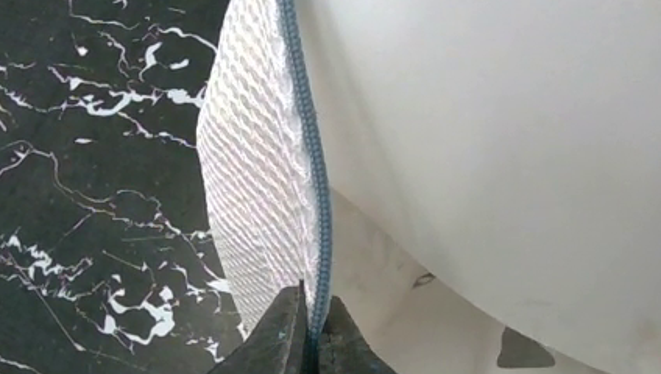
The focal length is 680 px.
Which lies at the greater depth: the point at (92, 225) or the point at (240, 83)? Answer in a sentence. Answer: The point at (92, 225) sits farther back.
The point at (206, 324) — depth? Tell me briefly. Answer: Estimated at 32.0 centimeters.
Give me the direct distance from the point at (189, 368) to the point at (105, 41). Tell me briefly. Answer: Looks like 20.0 centimeters.
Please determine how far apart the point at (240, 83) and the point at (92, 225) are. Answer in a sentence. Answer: They're about 24.3 centimeters apart.
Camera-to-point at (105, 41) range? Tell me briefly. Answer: 39.7 centimeters, roughly.
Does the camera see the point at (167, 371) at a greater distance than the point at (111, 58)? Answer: Nope.
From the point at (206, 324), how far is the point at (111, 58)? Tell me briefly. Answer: 17.1 centimeters or so.
